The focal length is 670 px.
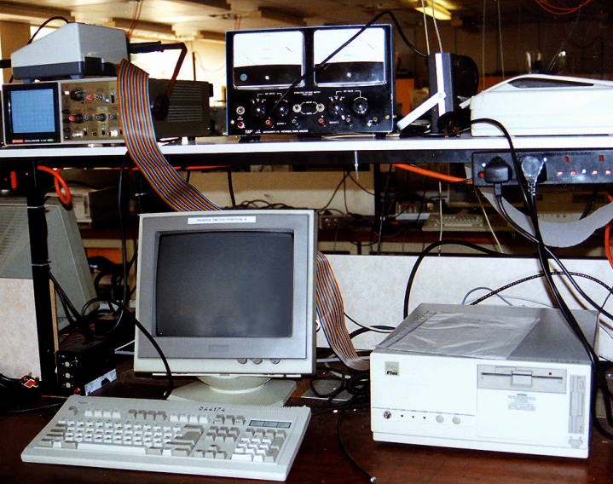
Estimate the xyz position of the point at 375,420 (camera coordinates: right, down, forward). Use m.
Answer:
(0.12, 0.30, 1.13)

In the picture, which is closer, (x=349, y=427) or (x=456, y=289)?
(x=349, y=427)

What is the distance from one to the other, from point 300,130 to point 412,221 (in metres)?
2.18

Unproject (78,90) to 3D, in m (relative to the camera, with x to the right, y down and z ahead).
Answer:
(-0.48, -0.32, 1.42)

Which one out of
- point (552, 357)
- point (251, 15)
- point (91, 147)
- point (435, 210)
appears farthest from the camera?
point (251, 15)

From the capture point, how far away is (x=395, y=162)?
1272 mm

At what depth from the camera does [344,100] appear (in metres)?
1.33

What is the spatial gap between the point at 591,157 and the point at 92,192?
117 inches

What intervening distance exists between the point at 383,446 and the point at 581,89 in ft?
2.30

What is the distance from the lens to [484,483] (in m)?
1.02

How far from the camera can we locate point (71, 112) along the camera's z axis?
1.43 m

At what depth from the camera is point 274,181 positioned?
3490mm

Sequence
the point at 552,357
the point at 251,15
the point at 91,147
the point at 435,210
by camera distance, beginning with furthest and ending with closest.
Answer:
the point at 251,15 > the point at 435,210 > the point at 91,147 > the point at 552,357

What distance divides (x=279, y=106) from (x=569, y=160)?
1.84ft

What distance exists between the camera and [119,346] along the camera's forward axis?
1.56 m

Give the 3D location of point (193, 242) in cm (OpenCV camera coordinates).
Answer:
(-23, 0, 140)

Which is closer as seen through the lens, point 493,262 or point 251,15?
point 493,262

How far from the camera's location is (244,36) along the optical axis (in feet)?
4.56

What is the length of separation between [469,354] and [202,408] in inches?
19.3

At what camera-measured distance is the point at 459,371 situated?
108 cm

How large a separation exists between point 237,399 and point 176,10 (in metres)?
7.14

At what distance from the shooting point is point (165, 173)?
1372mm
